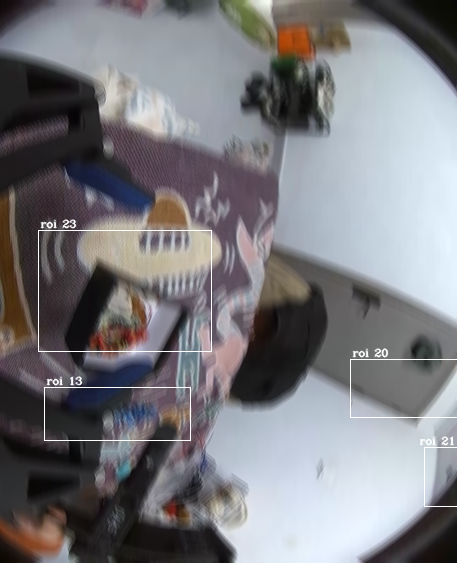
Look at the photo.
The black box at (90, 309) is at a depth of 19 cm.
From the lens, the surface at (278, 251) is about 172 cm away.
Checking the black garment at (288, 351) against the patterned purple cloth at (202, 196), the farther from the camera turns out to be the black garment.
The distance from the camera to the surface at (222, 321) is 44 cm.
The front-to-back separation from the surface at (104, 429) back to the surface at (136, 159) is 12 cm.
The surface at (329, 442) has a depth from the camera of 94 cm.
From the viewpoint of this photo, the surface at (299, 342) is 63 cm away.
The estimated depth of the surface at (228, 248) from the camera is 37 cm.
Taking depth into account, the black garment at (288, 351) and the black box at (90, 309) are 63 cm apart.
